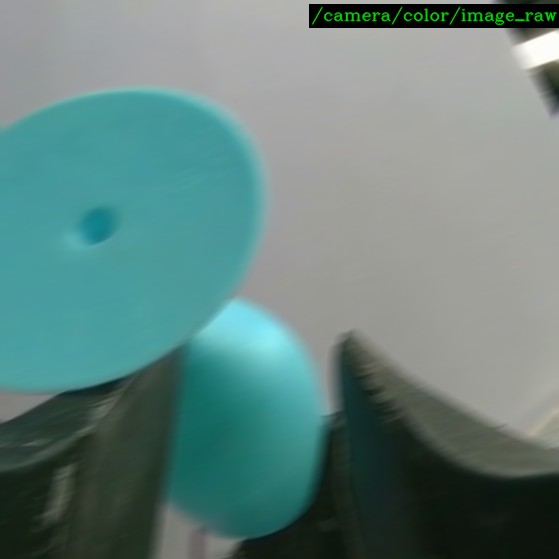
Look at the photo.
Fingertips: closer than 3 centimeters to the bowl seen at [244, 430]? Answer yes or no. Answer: No.
